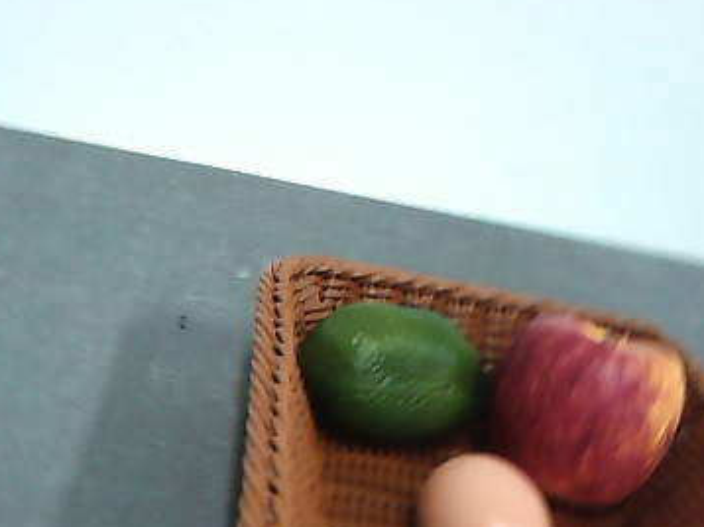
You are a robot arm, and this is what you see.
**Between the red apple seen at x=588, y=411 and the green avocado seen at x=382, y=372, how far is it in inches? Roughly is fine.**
3 in

